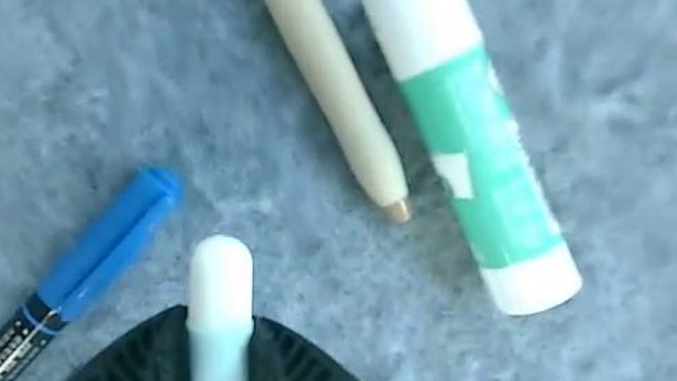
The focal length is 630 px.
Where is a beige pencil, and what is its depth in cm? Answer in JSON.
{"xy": [314, 35], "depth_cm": 14.0}
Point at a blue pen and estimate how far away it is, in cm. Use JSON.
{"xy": [52, 328], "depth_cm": 14.7}
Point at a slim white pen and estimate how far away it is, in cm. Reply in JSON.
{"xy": [219, 281], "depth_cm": 12.2}
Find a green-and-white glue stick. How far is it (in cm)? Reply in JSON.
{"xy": [471, 131], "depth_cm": 13.5}
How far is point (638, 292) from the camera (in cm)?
15.9
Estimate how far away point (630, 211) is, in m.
0.156
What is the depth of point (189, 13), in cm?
14.5
